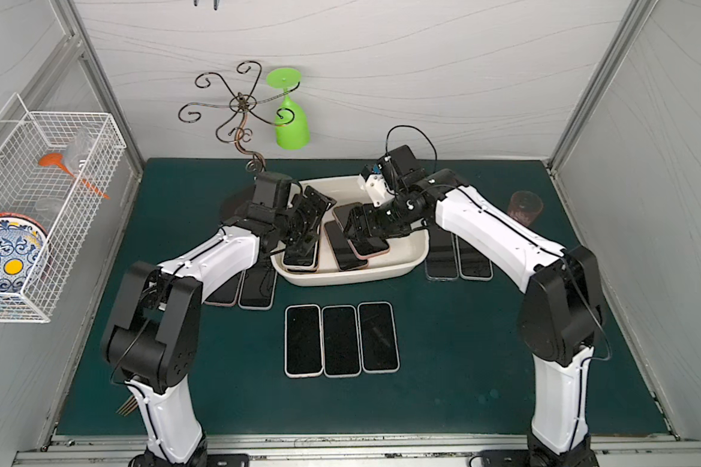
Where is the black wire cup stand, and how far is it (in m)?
(233, 129), 0.843 m
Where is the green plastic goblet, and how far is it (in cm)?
(292, 130), 101.5 cm
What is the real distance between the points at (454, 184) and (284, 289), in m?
0.481
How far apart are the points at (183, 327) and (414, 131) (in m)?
0.470
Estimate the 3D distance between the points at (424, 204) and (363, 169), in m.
0.216
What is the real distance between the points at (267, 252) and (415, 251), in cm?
43.8
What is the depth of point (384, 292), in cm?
100.2
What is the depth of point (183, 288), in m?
0.503
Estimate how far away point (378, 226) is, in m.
0.814
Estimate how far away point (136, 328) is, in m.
0.511
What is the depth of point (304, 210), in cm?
85.3
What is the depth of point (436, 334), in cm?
91.9
